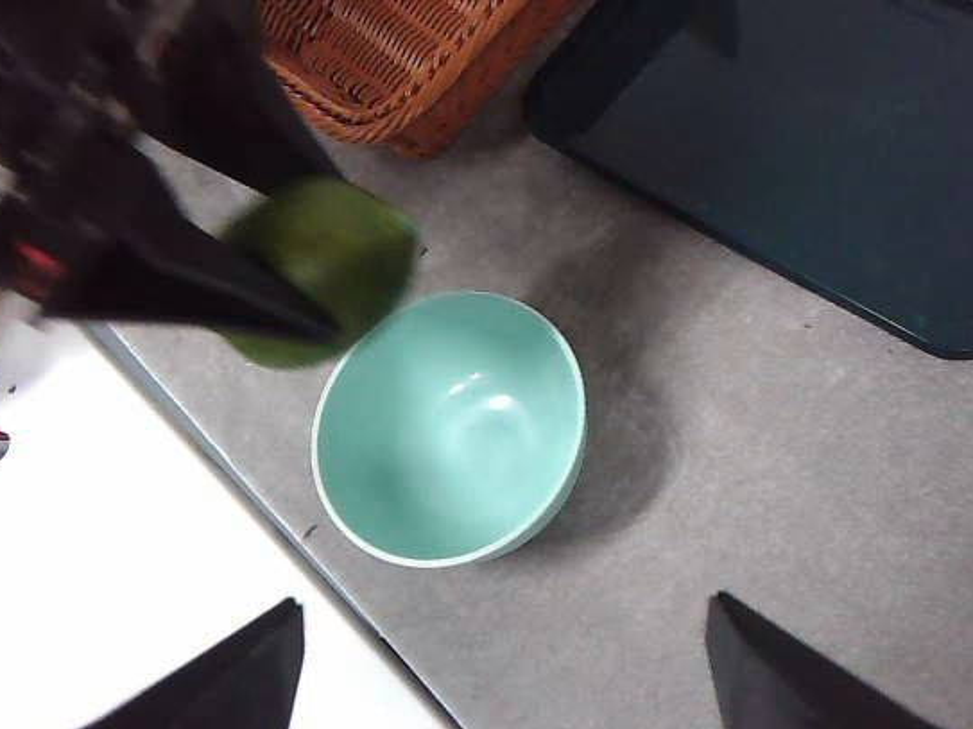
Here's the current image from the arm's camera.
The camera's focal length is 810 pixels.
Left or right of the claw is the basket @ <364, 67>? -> Left
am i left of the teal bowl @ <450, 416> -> No
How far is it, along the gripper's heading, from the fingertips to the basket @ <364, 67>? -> 42.4 cm
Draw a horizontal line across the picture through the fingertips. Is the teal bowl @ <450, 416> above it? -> Yes
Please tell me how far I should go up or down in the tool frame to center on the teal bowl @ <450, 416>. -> 6.3 cm down
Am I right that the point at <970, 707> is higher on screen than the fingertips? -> No
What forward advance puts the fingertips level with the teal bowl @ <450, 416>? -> 26.0 cm
